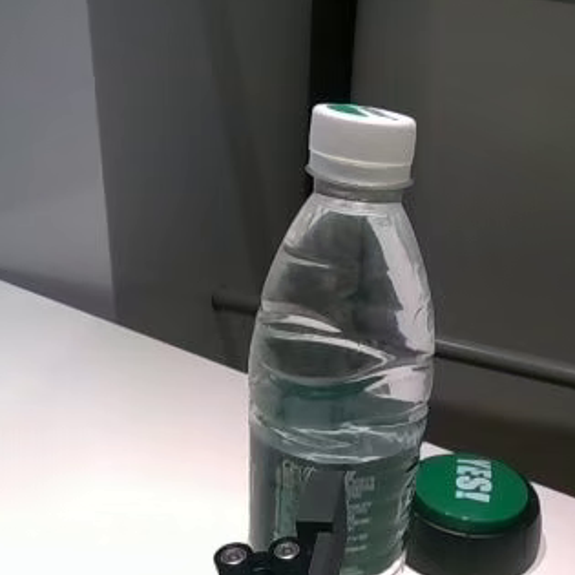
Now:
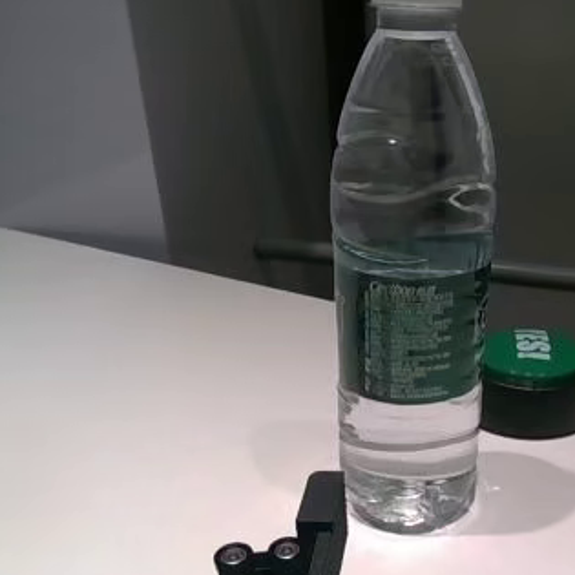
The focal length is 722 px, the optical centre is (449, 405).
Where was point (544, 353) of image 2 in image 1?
[484, 493]
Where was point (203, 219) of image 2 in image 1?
[157, 271]
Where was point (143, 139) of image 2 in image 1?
[98, 189]
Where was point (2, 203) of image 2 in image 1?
out of view
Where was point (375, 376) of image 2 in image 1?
hidden
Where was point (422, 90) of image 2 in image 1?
[356, 270]
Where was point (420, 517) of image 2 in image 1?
out of view
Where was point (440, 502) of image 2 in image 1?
out of view
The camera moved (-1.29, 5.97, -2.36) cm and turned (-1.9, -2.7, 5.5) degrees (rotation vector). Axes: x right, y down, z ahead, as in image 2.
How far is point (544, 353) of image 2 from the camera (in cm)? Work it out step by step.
Same point in image 1: (484, 493)
Lens distortion: small
Corrected for the turn = (484, 493) rotated by (1.9, 2.7, -5.5) degrees = (525, 464)
Parallax in y = 464 - 353 = 111 px
Pixels from centre = 464 - 405 = 59 px
Depth = (focal length * move down - pixels from centre * move ahead) / parallax = (722 * 5.97 - 59 * (-2.36)) / 111 = (4310.34 - (-139.24)) / 111 = 4449.58 / 111 = 40.1 cm
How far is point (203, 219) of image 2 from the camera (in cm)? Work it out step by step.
Same point in image 1: (157, 271)
Lens distortion: small
Corrected for the turn = (157, 271) rotated by (1.9, 2.7, -5.5) degrees = (182, 276)
Parallax in y = 276 - 219 = 57 px
Pixels from centre = 276 - 405 = -129 px
Depth = (focal length * move down - pixels from centre * move ahead) / parallax = (722 * 5.97 - (-129) * (-2.36)) / 57 = (4310.34 - 304.44) / 57 = 4005.9 / 57 = 70.3 cm
